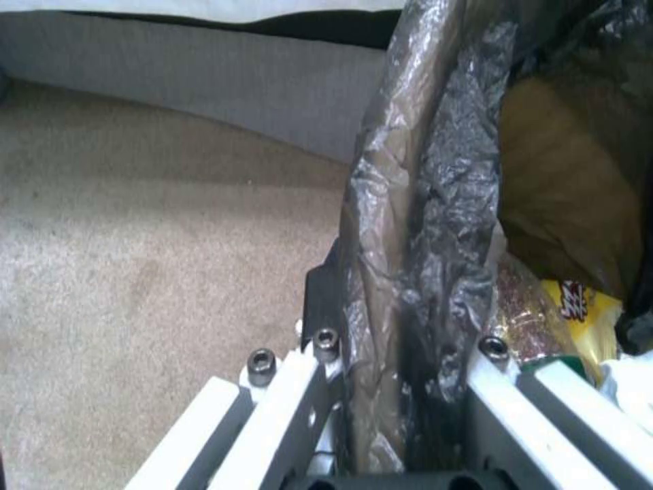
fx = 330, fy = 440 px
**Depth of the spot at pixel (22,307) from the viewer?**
Its depth is about 42.9 centimeters.

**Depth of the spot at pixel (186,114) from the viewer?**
Its depth is about 60.0 centimeters.

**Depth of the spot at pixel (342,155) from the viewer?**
Its depth is about 57.0 centimeters.

